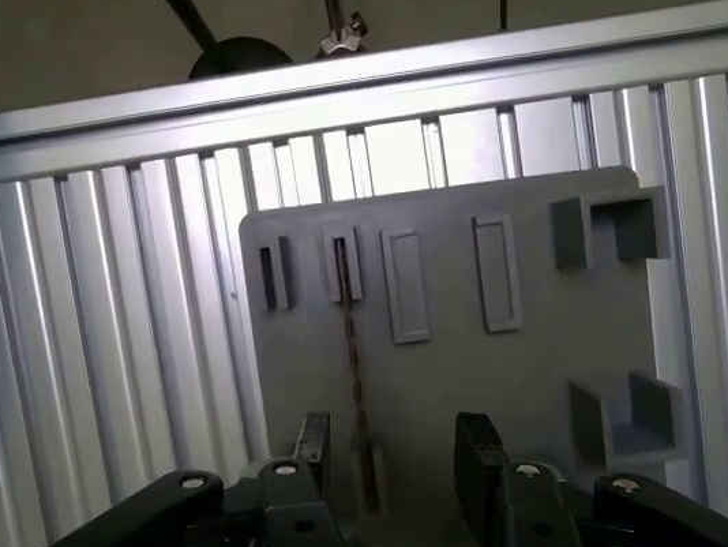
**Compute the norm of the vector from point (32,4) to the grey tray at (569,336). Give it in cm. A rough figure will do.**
around 117 cm

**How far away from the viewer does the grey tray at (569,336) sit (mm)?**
around 278 mm

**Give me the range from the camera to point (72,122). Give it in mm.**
around 280 mm

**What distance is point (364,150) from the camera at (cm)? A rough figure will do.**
around 28 cm

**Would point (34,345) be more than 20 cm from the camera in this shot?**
yes

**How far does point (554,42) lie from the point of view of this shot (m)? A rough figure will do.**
around 0.28 m

